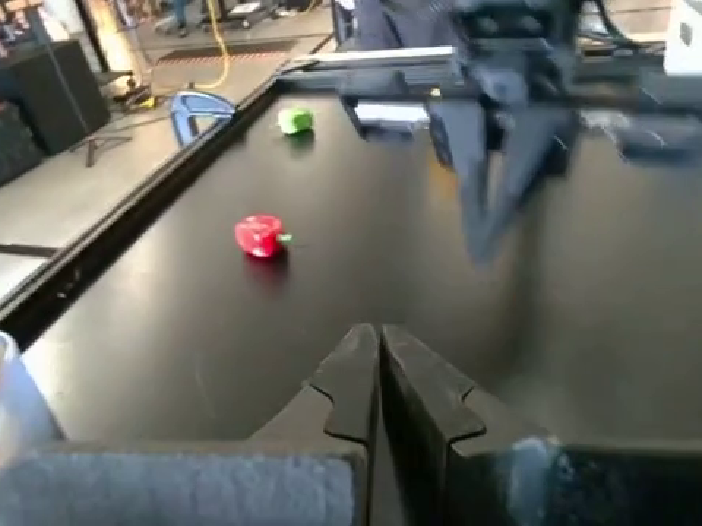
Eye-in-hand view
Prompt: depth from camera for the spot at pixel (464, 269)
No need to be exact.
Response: I'd say 32 centimeters.

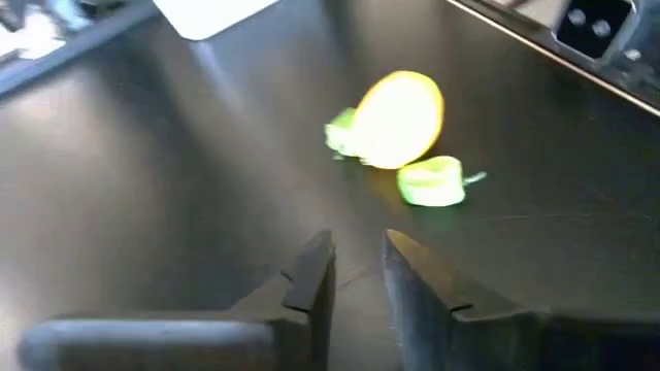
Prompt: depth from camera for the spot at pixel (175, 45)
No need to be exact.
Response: I'd say 38 centimeters.

